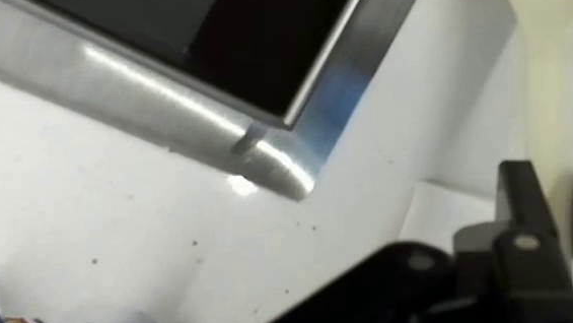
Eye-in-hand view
Operator: I want to know how far point (164, 119) is from the camera.
Robot: 18.3 cm
Operator: Quick one: point (320, 36) or point (539, 131), which is farther out from the camera?
Robot: point (320, 36)
Operator: Find the distance between point (299, 266) and the camera.
Robot: 22.0 cm
Operator: Estimate, in the real 3D scene, the distance from point (299, 266) to point (206, 288).
Robot: 2.8 cm
Operator: Point (164, 119) and point (121, 309): distance?
Robot: 5.1 cm
